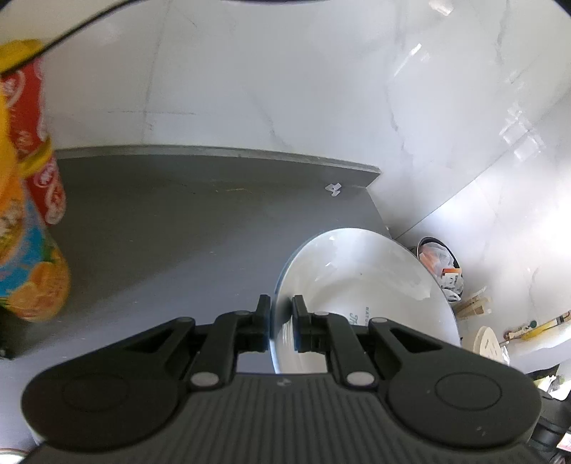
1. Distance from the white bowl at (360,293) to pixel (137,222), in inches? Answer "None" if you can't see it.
9.7 inches
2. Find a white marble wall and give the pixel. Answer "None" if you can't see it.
(286,89)
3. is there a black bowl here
No
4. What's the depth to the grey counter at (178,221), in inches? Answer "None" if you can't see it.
11.7 inches
